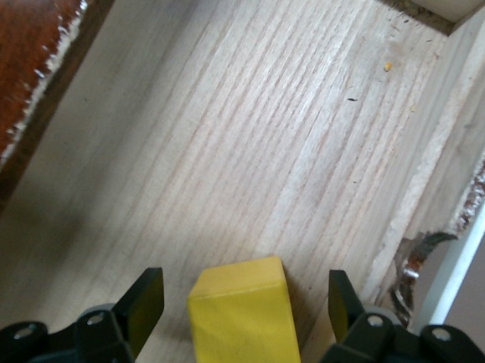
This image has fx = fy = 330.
> Determine the lateral and vertical displacement of the end effector required to align it with the small bright yellow cube seen at x=243, y=313 in the gripper's frame. (in centimeters) Return JSON. Use signs: + is right and up.
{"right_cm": -0.3, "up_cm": -1.6}
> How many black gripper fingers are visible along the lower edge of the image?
Two gripper fingers
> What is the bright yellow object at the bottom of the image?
A yellow block
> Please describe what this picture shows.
The picture shows a yellow block between two black gripper fingers above a pale, wood-grained surface, with a reddish-brown wooden piece in the upper left corner and a curved brown object at the right.
